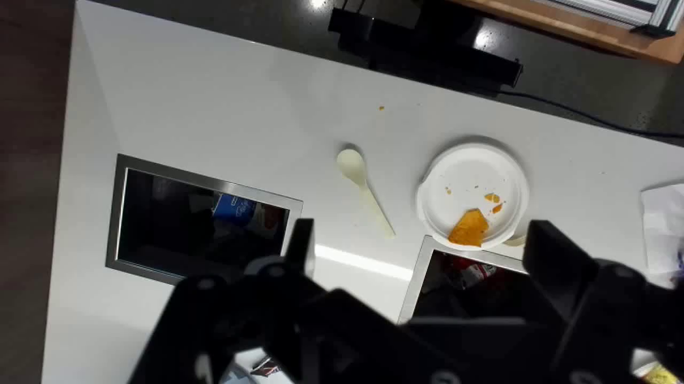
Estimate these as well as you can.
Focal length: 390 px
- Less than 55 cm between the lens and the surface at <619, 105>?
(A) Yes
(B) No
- (B) No
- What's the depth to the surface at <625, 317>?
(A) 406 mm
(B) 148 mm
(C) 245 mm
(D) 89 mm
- (D) 89 mm
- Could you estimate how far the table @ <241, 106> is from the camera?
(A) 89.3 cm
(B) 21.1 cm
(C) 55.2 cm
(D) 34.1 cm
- (C) 55.2 cm
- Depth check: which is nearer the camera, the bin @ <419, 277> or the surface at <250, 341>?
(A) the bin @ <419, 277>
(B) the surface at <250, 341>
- (B) the surface at <250, 341>
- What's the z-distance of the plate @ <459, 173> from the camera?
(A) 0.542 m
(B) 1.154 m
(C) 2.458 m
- (A) 0.542 m
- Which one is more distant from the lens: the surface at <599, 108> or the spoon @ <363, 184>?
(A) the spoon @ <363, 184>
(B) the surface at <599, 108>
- (B) the surface at <599, 108>
